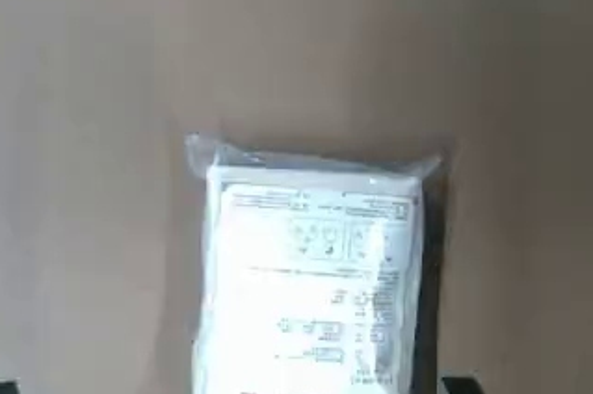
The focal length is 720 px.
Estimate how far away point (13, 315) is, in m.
0.273
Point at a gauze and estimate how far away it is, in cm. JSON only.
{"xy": [309, 309], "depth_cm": 25.6}
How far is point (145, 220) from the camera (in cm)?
27.2
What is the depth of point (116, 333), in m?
0.272
